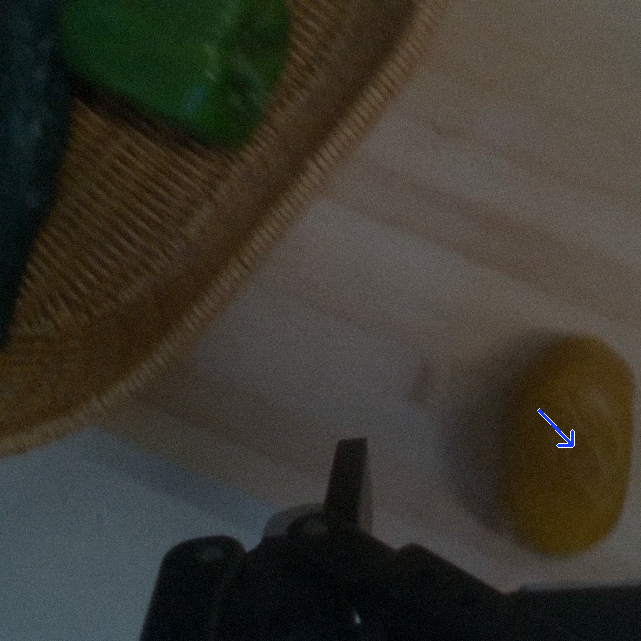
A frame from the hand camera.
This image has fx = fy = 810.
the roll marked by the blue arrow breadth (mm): 49
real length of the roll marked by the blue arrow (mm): 86
